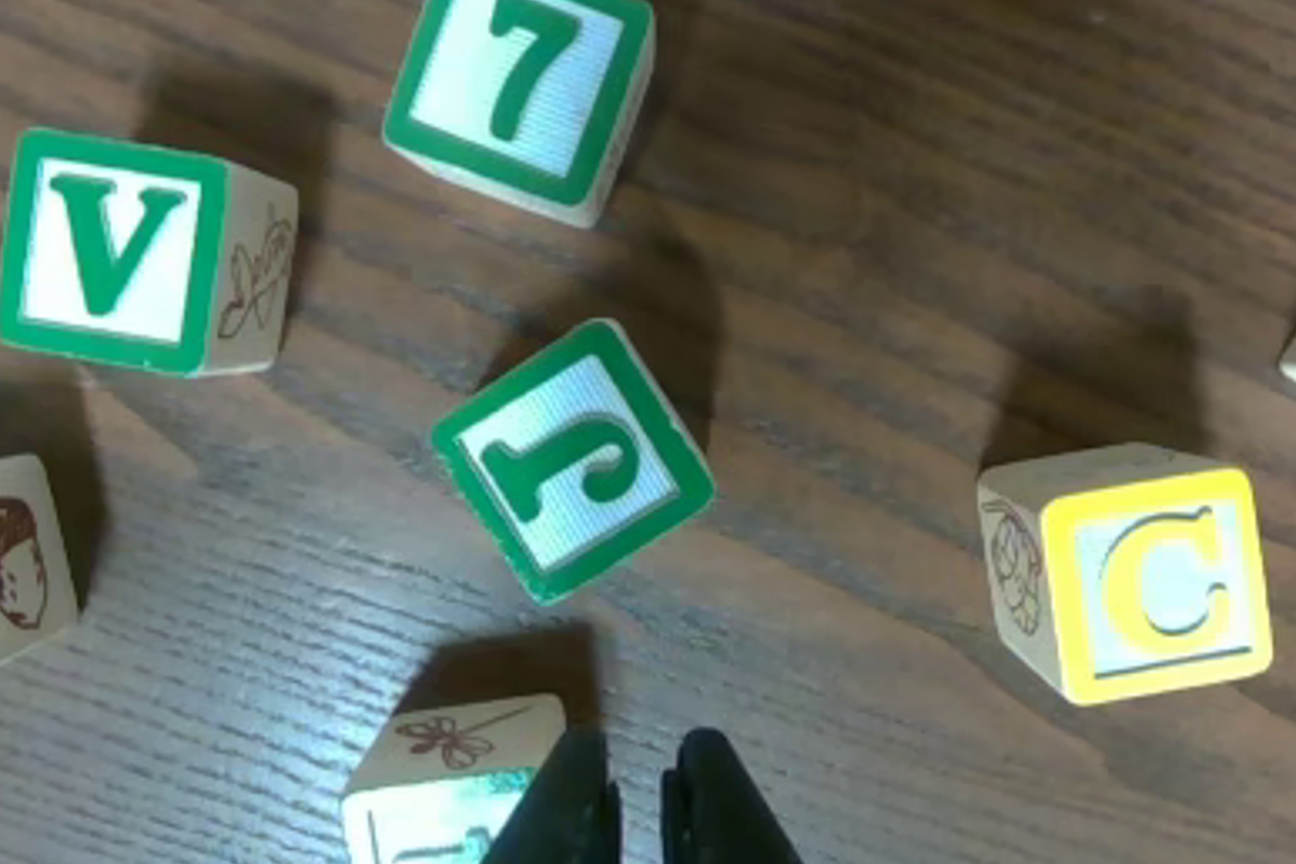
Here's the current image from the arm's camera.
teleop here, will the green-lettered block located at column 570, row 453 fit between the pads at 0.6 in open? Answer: Nope.
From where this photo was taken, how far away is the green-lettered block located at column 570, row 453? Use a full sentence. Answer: The green-lettered block located at column 570, row 453 is at a depth of 6 in.
